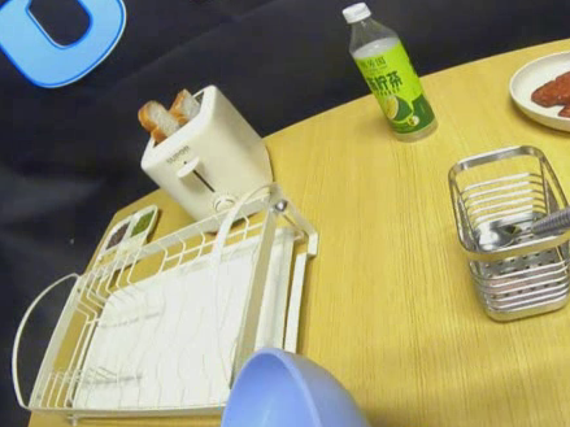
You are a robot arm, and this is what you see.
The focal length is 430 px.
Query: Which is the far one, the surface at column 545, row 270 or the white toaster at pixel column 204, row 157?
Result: Looks like the white toaster at pixel column 204, row 157.
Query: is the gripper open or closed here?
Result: I can't tell, because the gripper's jaws aren't clearly visible in this view.
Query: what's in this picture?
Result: A wooden tabletop with a white dish rack, a toaster holding bread, a green-labelled bottle, a metal basket with a spoon in it, and part of a plate of food.
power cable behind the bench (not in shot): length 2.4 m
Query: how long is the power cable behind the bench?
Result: 2.4 m
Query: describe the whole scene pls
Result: A light wood table stands against a dark backdrop, seen at a tilt. On it are a white wire rack, a white toaster with bread sticking out, a bottle with a green label, a metal basket holding a utensil, and a white plate with reddish-brown food. A rounded light blue object shows at the bottom edge, and part of a brighter blue shape is at the top left.
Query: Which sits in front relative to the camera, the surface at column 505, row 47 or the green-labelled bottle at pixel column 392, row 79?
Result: The green-labelled bottle at pixel column 392, row 79.
